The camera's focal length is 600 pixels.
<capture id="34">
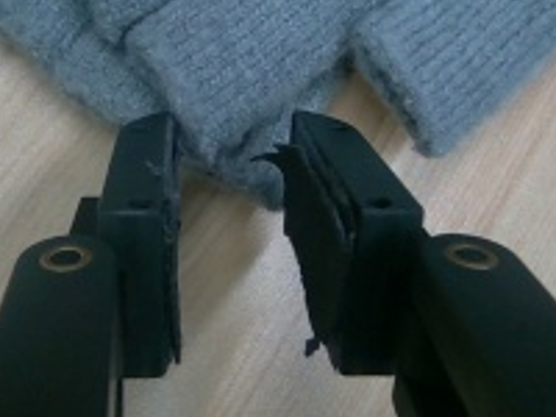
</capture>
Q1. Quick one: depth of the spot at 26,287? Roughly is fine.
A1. 7cm.

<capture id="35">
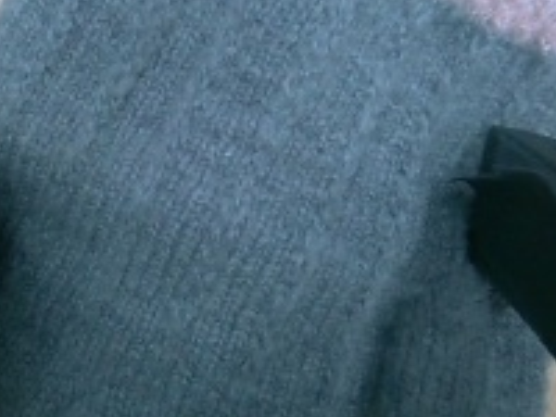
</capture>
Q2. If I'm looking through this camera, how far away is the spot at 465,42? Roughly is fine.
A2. 10cm.

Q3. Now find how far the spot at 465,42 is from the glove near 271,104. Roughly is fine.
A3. 3cm.

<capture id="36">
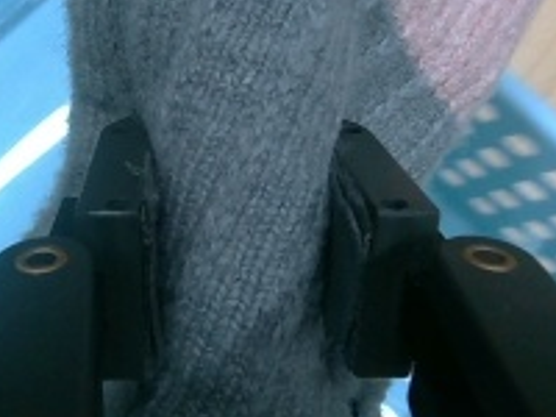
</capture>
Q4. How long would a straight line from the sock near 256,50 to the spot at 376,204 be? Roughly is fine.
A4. 3cm.

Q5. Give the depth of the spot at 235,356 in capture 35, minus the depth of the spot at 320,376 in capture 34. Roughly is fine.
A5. -3cm.

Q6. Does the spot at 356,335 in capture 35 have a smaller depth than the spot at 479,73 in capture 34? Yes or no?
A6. Yes.

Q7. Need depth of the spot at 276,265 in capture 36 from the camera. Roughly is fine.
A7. 9cm.

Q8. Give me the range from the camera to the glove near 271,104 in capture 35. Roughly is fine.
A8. 9cm.

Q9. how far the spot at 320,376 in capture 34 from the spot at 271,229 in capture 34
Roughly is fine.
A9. 3cm.

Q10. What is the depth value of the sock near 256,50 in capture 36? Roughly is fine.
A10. 8cm.

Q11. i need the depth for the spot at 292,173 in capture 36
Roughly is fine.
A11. 9cm.

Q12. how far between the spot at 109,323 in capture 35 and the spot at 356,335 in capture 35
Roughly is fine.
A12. 4cm.

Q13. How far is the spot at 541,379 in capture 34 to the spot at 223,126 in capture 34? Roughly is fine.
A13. 5cm.

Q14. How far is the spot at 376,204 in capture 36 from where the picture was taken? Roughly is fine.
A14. 8cm.

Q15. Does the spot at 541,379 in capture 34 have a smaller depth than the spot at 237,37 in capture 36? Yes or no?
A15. Yes.

